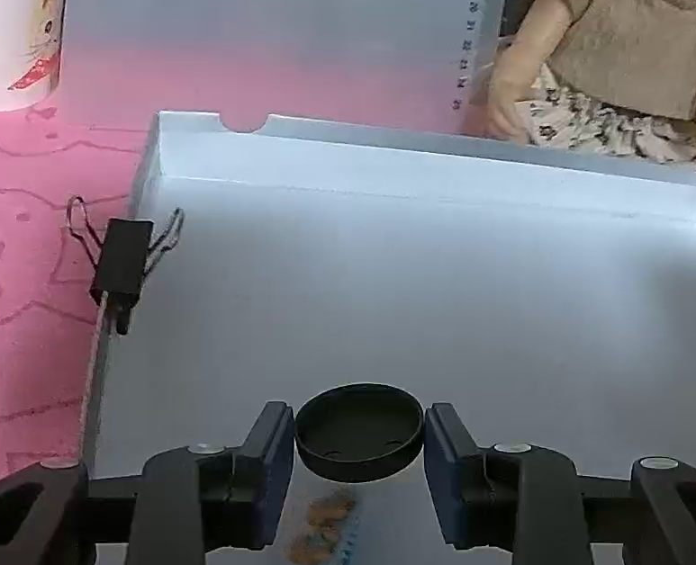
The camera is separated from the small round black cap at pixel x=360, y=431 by 0.155m.
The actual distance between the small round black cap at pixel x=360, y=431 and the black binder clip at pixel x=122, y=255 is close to 0.095m.
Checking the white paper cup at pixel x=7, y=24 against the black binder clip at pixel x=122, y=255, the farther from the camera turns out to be the white paper cup.
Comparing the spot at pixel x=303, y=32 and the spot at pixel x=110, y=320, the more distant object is the spot at pixel x=303, y=32.
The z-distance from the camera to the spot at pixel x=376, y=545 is 0.181m.
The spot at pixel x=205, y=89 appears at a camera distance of 0.315m.
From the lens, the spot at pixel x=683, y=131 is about 0.355m away.
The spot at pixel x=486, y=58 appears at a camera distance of 0.329m.
